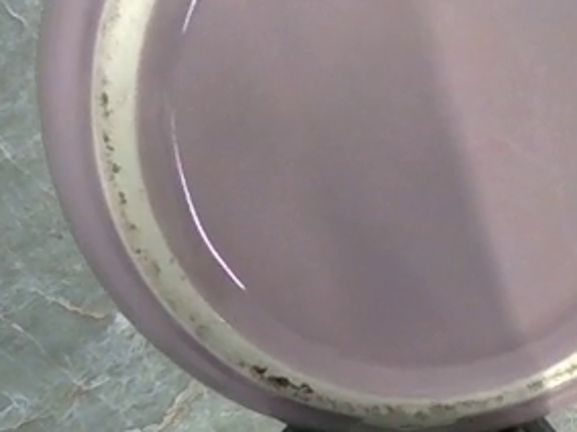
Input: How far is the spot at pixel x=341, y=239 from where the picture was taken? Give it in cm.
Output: That's 10.0 centimeters.
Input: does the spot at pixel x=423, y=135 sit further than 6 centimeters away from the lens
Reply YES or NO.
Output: YES
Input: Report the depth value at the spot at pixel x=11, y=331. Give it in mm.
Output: I'd say 195 millimeters.
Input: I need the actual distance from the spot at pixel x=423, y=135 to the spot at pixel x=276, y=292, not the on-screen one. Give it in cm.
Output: Just about 2.5 centimeters.
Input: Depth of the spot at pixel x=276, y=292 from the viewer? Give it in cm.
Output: About 10.2 centimeters from the camera.
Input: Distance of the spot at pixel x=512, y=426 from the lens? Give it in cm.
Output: 10.9 centimeters or so.
